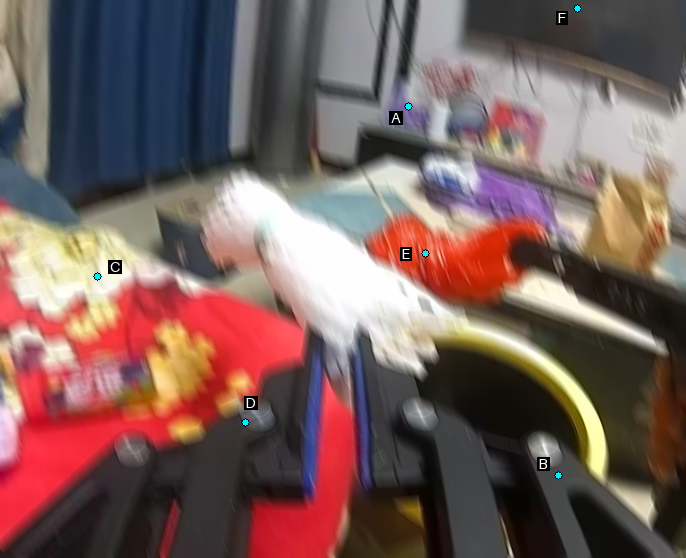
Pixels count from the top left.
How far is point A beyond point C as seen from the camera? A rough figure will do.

179 cm.

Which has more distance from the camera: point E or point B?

Point E.

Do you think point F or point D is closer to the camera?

Point D.

